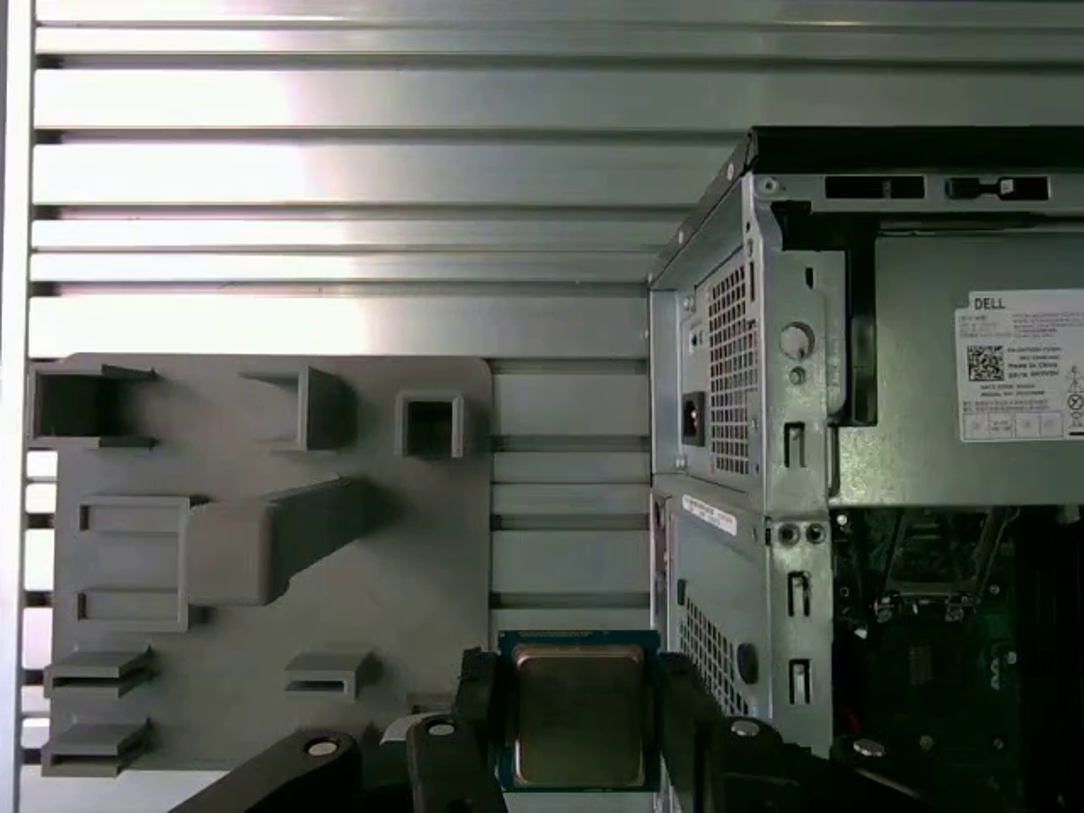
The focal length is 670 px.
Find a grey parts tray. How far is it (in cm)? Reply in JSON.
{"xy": [273, 520], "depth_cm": 20.1}
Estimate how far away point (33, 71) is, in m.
0.347
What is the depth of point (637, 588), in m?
0.341
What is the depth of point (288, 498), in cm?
23.0
